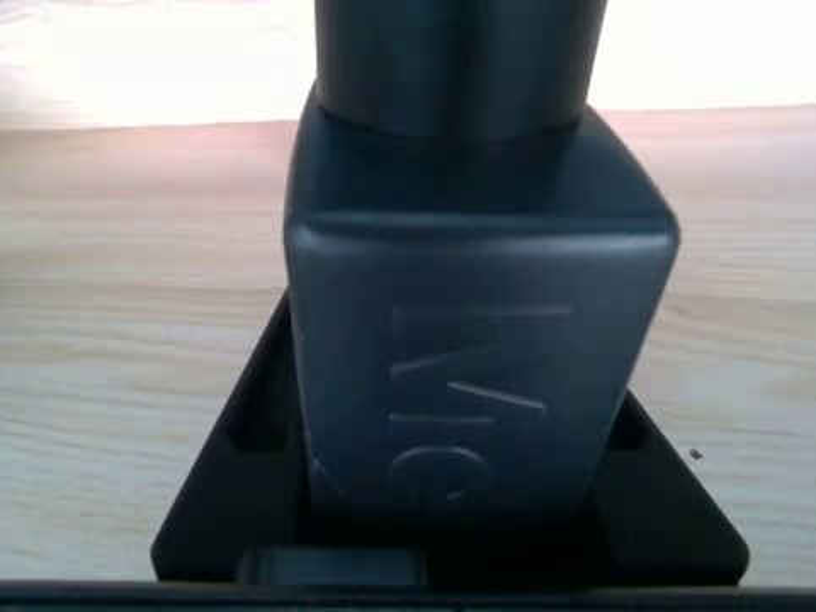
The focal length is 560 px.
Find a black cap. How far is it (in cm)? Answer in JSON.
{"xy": [441, 68], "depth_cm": 5.6}
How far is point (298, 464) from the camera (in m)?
0.08
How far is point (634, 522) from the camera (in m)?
0.07
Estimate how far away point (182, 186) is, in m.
0.35
